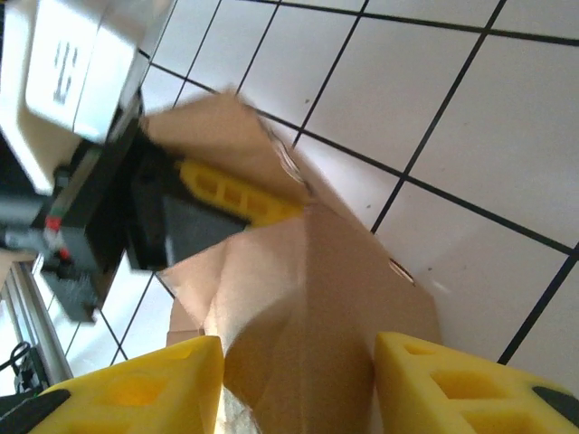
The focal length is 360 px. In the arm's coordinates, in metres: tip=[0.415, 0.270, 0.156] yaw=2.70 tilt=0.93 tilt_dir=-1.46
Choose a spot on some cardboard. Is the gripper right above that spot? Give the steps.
Cardboard: pixel (296, 294)
Where the gripper would land: (297, 352)
Error right in the picture ≈ 0.006 m
Error up in the picture ≈ 0.014 m
Picture right, in the arm's axes = (cos(yaw), sin(yaw)) = (cos(2.70), sin(2.70)) = (-0.904, 0.427)
Picture up, in the arm's axes = (-sin(yaw), cos(yaw)) = (-0.427, -0.904)
Move = error right × picture right + error up × picture up = 0.006 × (-0.904, 0.427) + 0.014 × (-0.427, -0.904) = (-0.011, -0.010) m
Target = tip + move = (0.415, 0.270) + (-0.011, -0.010) = (0.404, 0.260) m
Distance to move = √((-0.011)² + (-0.010)²) = 0.015 m
Lined up (within 0.02 m)? 0.015 < 0.02, so yes
